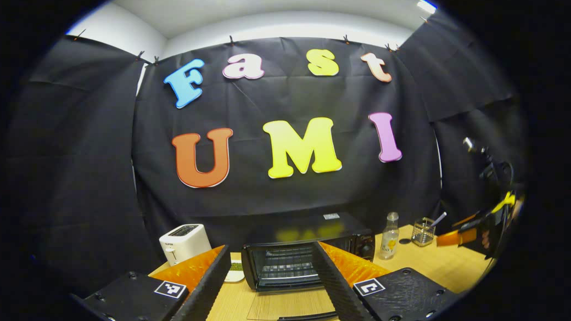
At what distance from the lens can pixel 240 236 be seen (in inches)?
26.79

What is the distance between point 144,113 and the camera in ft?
2.22

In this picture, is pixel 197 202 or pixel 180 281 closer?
pixel 180 281

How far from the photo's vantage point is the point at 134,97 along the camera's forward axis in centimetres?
63.1

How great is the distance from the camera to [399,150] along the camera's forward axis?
78.7 centimetres

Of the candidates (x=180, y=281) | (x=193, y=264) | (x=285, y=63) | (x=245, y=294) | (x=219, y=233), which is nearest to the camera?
(x=180, y=281)

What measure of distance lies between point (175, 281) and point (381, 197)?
0.87 m

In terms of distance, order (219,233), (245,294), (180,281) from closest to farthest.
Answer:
(180,281) → (245,294) → (219,233)

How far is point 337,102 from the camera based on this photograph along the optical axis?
2.746 ft

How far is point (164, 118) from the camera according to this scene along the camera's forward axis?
725 mm

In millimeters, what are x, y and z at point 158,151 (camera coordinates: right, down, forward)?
(-608, -62, 685)

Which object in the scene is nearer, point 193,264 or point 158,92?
point 193,264

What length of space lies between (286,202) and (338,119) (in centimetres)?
50.4

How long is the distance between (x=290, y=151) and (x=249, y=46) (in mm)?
770

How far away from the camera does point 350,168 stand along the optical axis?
0.74 m

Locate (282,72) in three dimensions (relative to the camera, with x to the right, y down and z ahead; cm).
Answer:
(-0.7, -53.5, 82.7)

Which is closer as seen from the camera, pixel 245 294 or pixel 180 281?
pixel 180 281

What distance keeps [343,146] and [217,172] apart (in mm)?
579

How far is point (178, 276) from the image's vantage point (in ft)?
0.23

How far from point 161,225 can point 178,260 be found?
0.38 m

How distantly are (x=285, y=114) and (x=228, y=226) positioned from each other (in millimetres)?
632

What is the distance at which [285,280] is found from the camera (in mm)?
358

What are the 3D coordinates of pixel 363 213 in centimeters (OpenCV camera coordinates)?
(36.9, 27.3, 72.5)
